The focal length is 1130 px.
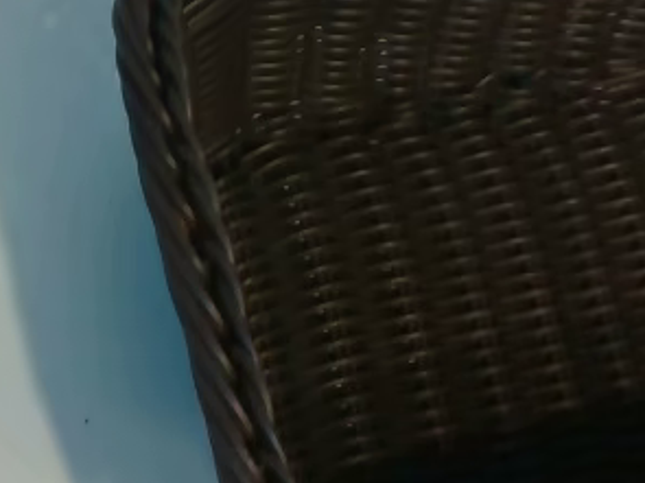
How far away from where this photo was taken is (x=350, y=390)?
33.9cm

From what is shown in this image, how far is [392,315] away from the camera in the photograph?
0.35 meters

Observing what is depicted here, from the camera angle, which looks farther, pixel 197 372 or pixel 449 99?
pixel 449 99

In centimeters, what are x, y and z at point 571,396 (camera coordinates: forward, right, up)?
(36.1, 7.5, -4.7)

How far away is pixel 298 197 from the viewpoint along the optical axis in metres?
0.35

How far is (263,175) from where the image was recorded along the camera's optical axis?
0.35 metres

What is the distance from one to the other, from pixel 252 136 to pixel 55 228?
6.6 cm

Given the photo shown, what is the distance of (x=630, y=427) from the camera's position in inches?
14.35

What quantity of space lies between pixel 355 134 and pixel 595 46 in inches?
3.34

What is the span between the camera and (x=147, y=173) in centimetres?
26.5

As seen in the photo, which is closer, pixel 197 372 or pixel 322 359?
pixel 197 372

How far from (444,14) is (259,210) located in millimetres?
80

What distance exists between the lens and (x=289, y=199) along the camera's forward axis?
346mm

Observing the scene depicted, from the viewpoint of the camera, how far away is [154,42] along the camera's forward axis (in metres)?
0.27

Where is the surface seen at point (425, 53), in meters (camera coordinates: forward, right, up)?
(0.352, 0.031, 0.058)

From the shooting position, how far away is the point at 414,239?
356 mm

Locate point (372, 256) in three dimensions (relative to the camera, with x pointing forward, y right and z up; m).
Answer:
(0.351, 0.015, -0.005)

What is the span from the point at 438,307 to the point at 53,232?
11.9 centimetres

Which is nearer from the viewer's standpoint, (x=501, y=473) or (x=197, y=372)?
(x=197, y=372)

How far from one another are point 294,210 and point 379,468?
8.0 centimetres

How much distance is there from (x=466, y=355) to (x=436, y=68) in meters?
0.09
